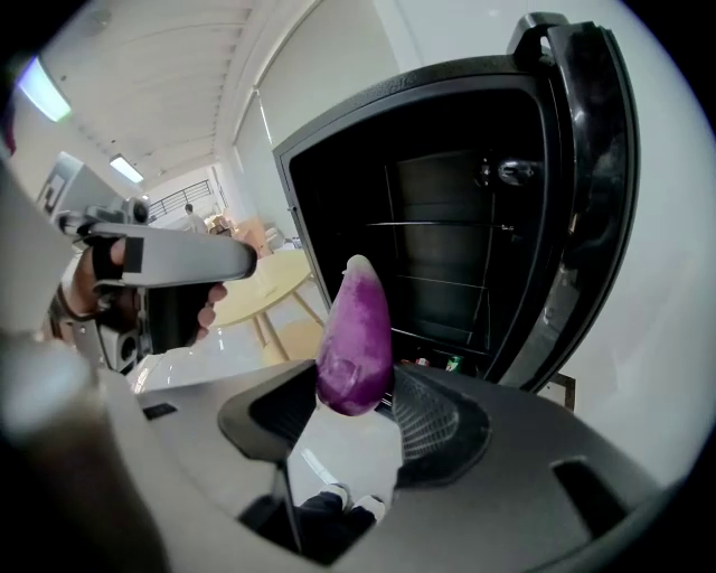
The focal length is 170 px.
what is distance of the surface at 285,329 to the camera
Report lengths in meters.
About 1.04m.
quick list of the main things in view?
Purple eggplant, gripper jaws, open black compartment, round table, a hand holding a device, shoes
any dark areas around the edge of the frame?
Yes, the corners are black from the wide fisheye-style view.
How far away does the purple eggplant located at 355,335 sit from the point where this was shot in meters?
About 0.09m.
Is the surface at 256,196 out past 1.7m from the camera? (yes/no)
Yes.
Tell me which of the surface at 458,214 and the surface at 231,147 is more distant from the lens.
The surface at 231,147.
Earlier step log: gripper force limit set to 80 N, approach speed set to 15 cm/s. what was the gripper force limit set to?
The gripper force limit was set to 80 N.
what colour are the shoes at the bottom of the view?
White or light grey
